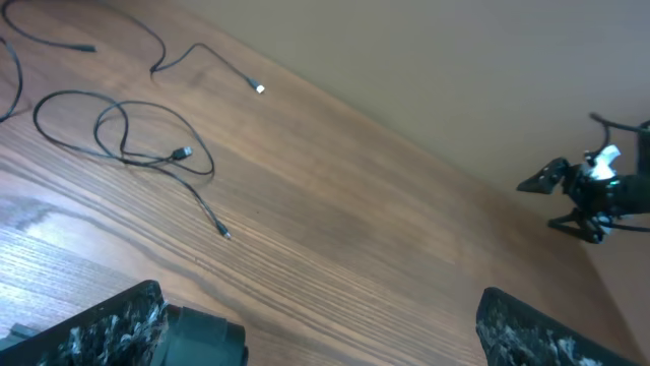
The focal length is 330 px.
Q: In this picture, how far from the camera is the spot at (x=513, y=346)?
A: The spot at (x=513, y=346) sits 8.0 centimeters from the camera.
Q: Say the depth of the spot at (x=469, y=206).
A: The depth at the spot at (x=469, y=206) is 86.6 centimeters.
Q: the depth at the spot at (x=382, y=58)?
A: The estimated depth of the spot at (x=382, y=58) from the camera is 82.6 centimeters.
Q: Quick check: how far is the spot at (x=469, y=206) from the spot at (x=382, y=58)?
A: Measured point to point, the spot at (x=469, y=206) and the spot at (x=382, y=58) are 44.6 centimeters apart.
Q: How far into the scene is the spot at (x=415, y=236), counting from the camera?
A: Along the camera's viewing axis, the spot at (x=415, y=236) is 68.3 centimeters out.
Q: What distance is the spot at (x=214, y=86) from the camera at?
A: In camera coordinates, the spot at (x=214, y=86) has a depth of 68.2 centimeters.
